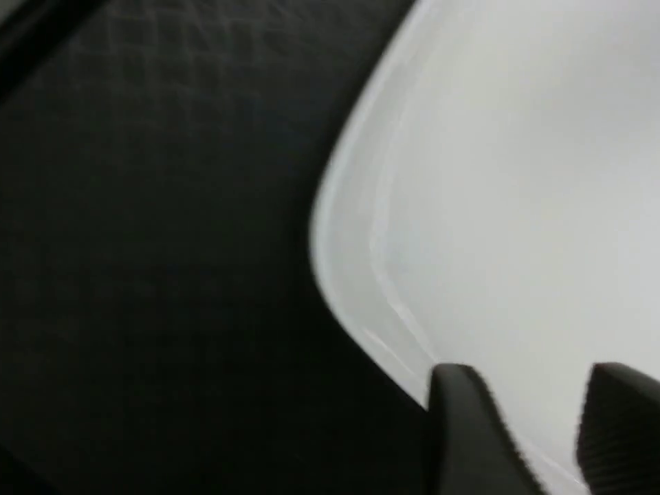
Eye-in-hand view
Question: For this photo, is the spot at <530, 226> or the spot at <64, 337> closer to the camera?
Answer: The spot at <64, 337>

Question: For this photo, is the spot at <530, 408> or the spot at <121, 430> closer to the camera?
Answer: The spot at <121, 430>

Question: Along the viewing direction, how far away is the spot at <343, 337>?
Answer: About 7.8 inches

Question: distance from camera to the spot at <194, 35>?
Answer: About 7.0 inches

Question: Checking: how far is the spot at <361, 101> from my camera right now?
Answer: About 7.5 inches

